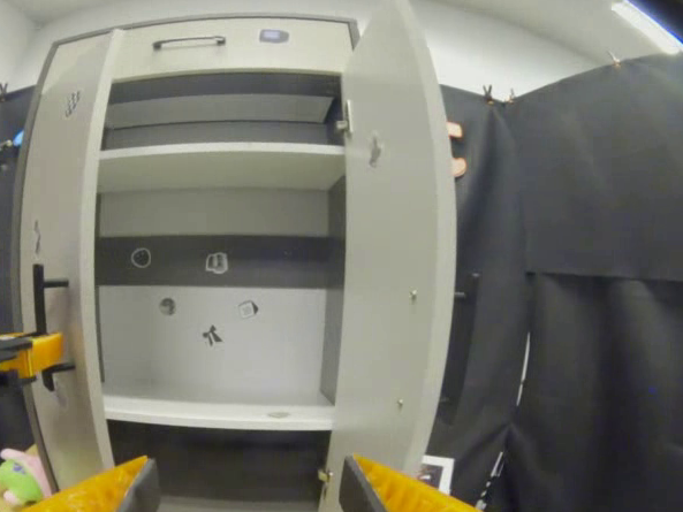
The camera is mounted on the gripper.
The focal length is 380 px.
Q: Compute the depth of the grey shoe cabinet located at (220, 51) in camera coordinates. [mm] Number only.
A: 464
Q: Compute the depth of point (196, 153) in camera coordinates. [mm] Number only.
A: 454
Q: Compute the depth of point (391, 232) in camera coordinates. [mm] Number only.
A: 334
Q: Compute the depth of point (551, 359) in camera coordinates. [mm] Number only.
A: 1019
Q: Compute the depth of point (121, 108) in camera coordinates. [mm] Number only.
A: 555
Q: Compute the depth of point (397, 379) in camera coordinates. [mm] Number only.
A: 287
